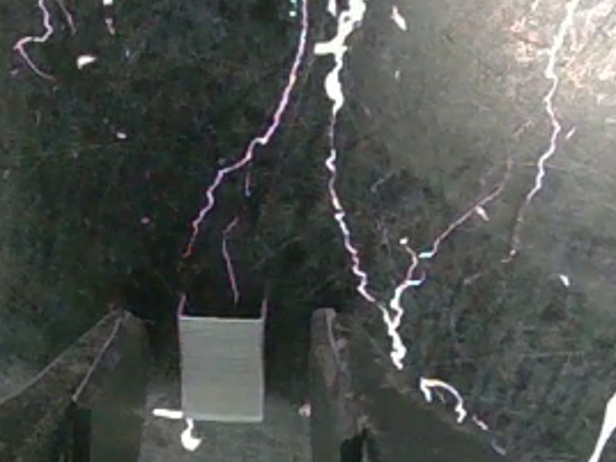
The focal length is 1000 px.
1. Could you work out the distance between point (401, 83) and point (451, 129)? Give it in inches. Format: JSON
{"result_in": 0.4}
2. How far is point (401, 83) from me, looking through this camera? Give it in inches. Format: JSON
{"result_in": 5.2}
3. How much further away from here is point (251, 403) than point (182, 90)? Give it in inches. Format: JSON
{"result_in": 1.0}
